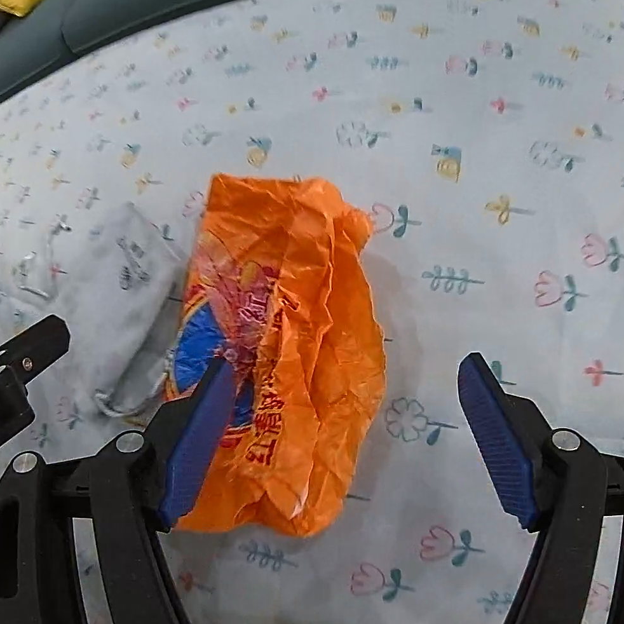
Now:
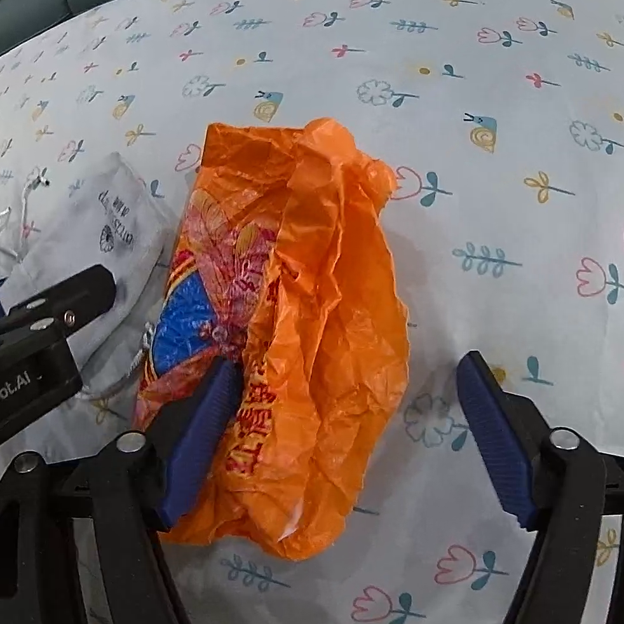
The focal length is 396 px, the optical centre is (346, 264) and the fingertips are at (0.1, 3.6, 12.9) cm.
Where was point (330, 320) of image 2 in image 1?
[323, 341]
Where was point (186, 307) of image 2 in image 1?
[200, 333]
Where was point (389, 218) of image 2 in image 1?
[366, 251]
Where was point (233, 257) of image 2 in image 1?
[238, 290]
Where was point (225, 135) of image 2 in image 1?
[227, 185]
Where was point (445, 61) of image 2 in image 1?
[415, 96]
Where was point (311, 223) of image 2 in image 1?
[307, 264]
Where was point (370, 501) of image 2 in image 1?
[361, 489]
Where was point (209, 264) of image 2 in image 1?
[218, 296]
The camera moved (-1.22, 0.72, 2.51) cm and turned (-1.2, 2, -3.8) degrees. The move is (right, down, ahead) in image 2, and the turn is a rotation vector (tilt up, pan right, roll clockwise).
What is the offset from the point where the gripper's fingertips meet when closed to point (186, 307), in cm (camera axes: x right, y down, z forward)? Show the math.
In image 1: (200, 333)
Lens distortion: too large to triangulate
Depth by eye: about 12.6 cm
Right of the camera: about -5.4 cm
Down from the camera: about 1.4 cm
From the fingertips = (right, down, depth) - fingertips = (-5.4, 1.4, 12.6) - (0.1, 3.6, 12.9) = (-5.5, -2.2, -0.3) cm
Is that point where the fingertips would close? no
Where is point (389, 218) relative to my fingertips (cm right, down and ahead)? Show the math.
In image 1: (366, 251)
Lens distortion: small
With the camera's turn undone = (366, 251) rotated by (1.2, -2, 3.8) degrees = (353, 244)
Parallax in x = 353 - 389 = -36 px
Pixels from centre = 353 - 346 = 7 px
Depth = (focal length * move right - pixels from centre * move ahead) / parallax = (396 * (-1.22) - 7 * 2.51) / (-36) = (-483.12 - 17.57) / (-36) = -500.69 / (-36) = 13.9 cm
Right of the camera = (x - centre x) * depth / focal length = (389 - 346) * 13.9 / 396 = 1.5 cm
Down from the camera = (y - centre y) * depth / focal length = (218 - 264) * 13.9 / 396 = -1.6 cm
From the fingertips = (right, down, depth) - fingertips = (1.5, -1.6, 13.9) - (0.1, 3.6, 12.9) = (1.4, -5.2, 1.0) cm
Is that point where the fingertips would close? no
